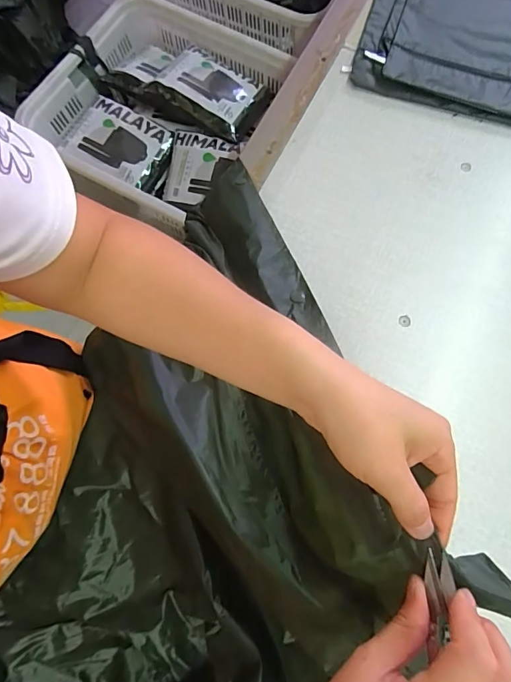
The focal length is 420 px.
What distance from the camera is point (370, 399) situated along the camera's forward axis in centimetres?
23.0

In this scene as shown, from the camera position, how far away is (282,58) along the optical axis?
110.6cm

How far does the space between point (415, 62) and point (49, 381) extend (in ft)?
2.10

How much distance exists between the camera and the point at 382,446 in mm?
224

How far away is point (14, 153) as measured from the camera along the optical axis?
0.738 ft

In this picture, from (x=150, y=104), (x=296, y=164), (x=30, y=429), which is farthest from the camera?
(x=150, y=104)

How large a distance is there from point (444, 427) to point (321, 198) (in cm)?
37.6

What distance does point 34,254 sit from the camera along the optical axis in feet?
0.80

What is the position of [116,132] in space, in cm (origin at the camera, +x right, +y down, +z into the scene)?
(-37.3, -56.9, 111.8)

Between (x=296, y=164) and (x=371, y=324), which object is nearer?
(x=371, y=324)

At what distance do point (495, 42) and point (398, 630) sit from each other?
0.77 metres

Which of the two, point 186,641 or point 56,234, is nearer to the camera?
point 56,234

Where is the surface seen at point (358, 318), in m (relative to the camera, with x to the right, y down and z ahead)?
(0.125, -0.028, 0.492)

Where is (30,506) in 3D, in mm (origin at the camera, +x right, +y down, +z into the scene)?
(-185, 136, 375)

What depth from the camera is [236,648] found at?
0.39 meters

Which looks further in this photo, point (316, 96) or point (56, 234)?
point (316, 96)

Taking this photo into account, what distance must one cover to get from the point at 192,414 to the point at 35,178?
0.697ft

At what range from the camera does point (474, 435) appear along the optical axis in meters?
0.46

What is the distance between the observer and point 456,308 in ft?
1.59

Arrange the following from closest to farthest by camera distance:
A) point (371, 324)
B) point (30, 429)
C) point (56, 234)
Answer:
1. point (56, 234)
2. point (30, 429)
3. point (371, 324)

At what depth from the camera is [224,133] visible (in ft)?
3.66

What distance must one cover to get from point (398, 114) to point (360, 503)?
534 mm

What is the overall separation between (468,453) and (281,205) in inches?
14.61
